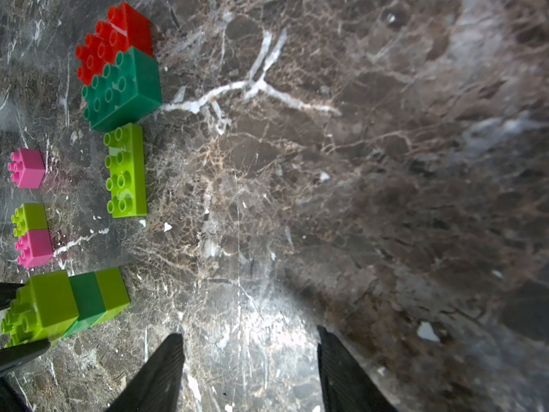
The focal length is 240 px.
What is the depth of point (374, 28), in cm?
9.6
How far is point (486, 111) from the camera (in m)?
0.08
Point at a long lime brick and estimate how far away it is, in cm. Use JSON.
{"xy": [42, 313], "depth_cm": 13.8}
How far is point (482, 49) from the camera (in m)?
0.08
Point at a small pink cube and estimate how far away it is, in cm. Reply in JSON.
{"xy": [28, 169], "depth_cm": 26.8}
